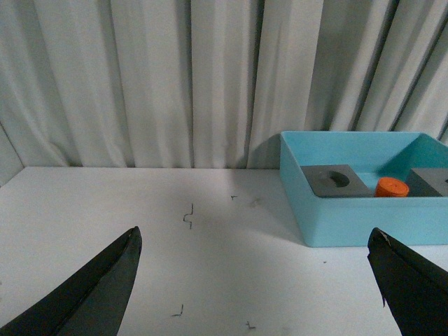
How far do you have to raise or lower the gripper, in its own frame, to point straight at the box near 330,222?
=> You'd move 7.8 in down.
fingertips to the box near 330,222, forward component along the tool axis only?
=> 9.4 in or so.
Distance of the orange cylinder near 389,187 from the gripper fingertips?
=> That's about 17.2 in.
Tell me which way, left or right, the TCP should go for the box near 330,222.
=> Right, as far as I can tell.
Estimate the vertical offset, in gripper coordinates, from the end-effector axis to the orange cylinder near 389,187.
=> It's 7.0 in down.
